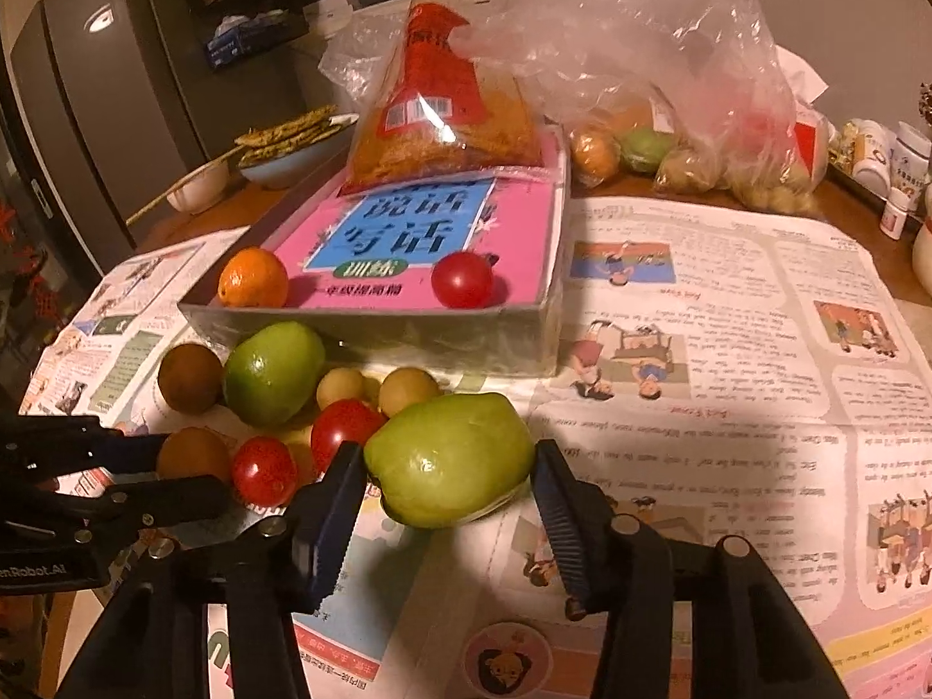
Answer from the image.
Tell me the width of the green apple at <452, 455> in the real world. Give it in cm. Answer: I'd say 4.4 centimeters.
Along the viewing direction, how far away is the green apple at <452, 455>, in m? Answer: Depth: 0.099 meters.
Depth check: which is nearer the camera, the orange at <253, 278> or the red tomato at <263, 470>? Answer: Pretty sure it's the red tomato.
